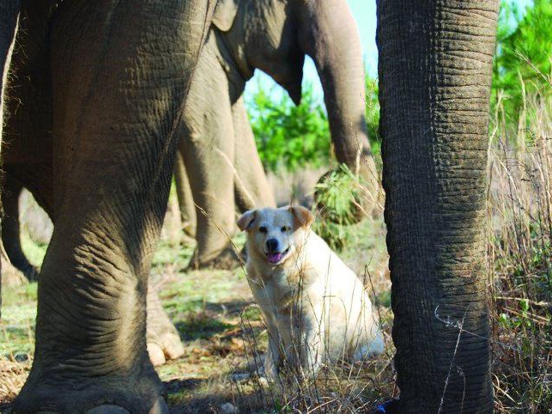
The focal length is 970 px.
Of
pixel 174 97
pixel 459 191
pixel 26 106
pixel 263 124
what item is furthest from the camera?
pixel 263 124

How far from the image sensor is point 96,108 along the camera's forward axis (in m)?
3.28

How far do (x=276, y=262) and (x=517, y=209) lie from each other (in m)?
1.21

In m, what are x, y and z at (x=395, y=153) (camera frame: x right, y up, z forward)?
(0.31, 0.14, 2.52)

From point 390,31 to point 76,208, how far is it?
1.34 metres

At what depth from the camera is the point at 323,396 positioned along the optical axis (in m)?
3.17

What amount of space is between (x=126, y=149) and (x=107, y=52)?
0.34 meters

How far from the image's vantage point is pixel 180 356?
16.4 feet

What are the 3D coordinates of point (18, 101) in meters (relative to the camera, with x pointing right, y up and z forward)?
(-1.03, 0.42, 3.87)

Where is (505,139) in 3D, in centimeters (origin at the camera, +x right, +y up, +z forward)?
(103, 30, 435)

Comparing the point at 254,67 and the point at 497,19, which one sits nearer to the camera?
the point at 497,19

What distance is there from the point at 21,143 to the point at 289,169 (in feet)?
37.9

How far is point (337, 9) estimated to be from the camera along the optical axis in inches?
283

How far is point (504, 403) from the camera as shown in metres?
3.30

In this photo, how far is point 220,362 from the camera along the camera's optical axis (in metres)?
4.74

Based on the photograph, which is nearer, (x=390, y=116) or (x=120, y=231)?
(x=390, y=116)

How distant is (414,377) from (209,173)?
4.91 meters

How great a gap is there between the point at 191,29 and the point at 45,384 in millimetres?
1314

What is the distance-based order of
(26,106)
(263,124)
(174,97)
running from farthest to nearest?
1. (263,124)
2. (26,106)
3. (174,97)

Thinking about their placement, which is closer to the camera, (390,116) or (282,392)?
(390,116)

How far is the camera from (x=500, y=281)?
14.2 ft

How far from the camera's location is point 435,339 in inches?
97.3

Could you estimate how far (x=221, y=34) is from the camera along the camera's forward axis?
7.65 m
